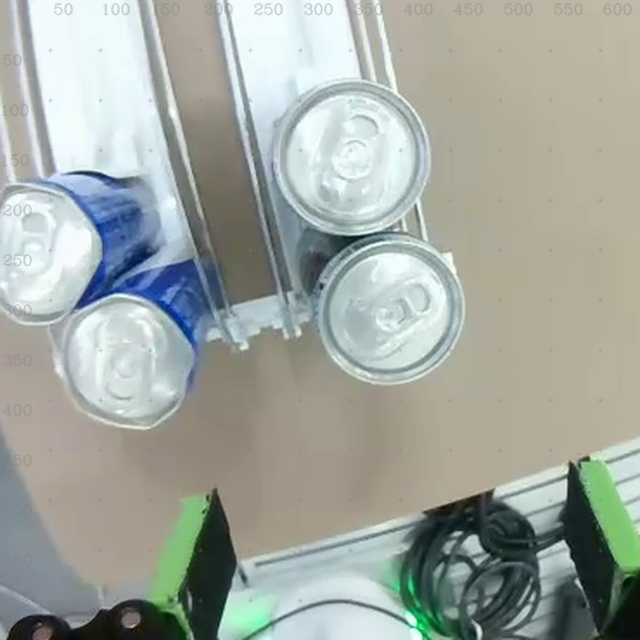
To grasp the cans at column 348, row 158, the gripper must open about 54 millimeters.
